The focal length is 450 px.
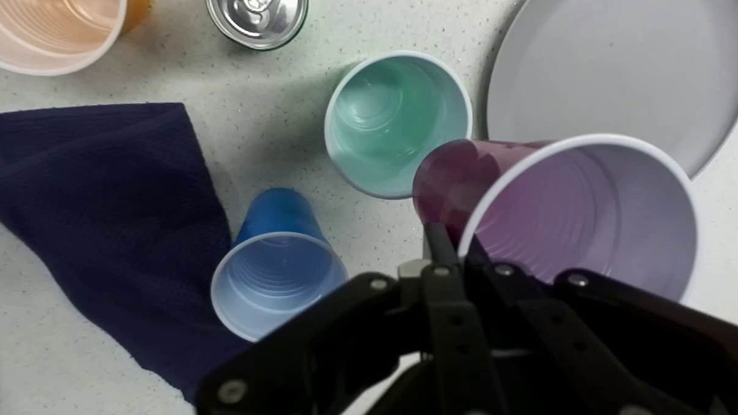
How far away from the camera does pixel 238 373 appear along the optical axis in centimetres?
9.0

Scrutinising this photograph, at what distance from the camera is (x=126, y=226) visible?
364mm

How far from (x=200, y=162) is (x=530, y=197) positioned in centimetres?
25.5

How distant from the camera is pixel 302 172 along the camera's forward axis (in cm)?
39.1

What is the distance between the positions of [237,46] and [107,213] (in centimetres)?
16.9

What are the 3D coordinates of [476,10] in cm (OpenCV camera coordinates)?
(8.6, -15.8, 36.3)

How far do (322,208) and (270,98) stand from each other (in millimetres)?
107

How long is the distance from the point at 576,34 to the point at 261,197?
0.300 m

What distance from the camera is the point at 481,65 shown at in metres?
0.382

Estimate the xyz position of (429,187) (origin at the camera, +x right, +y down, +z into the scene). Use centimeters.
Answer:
(3.0, -1.0, 22.2)

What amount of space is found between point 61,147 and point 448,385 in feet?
1.192

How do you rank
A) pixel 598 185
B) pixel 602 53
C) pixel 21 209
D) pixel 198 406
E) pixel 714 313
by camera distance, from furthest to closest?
pixel 714 313 → pixel 602 53 → pixel 21 209 → pixel 598 185 → pixel 198 406

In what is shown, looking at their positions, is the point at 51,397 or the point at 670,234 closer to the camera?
the point at 670,234

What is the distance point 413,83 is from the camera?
1.076 feet

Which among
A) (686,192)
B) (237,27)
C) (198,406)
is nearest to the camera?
(198,406)

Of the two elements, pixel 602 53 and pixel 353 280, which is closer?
pixel 353 280

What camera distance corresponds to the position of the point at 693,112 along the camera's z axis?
432 mm

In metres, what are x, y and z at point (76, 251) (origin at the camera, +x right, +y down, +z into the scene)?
(-0.236, 0.035, 0.360)

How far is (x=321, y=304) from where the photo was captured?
0.113 m

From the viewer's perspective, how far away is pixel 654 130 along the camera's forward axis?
429 mm

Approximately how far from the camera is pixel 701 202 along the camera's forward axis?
481 mm

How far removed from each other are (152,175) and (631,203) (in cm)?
32.6

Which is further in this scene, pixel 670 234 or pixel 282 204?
pixel 282 204
